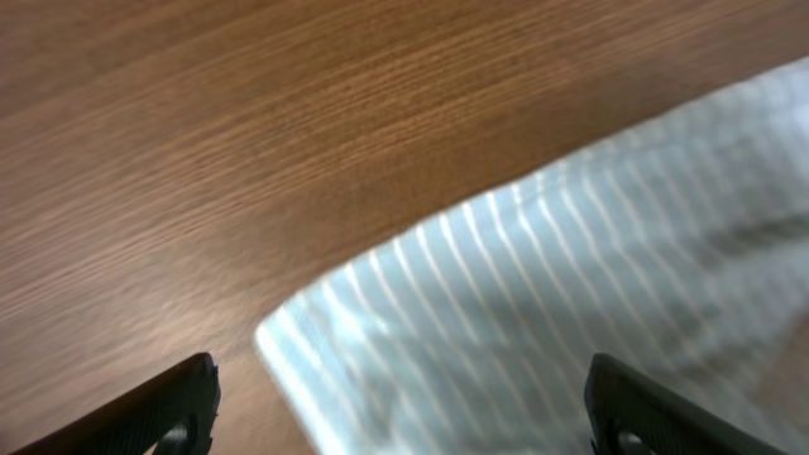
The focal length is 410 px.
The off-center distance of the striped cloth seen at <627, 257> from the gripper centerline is 9.3 cm to the right.
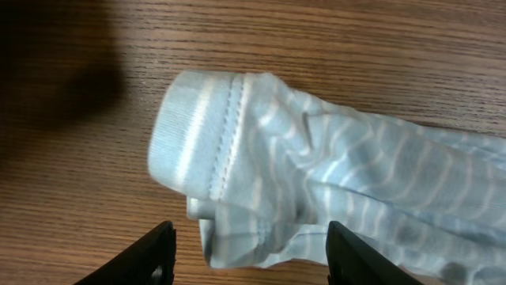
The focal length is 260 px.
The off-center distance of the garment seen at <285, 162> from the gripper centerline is 1.4 cm to the right.
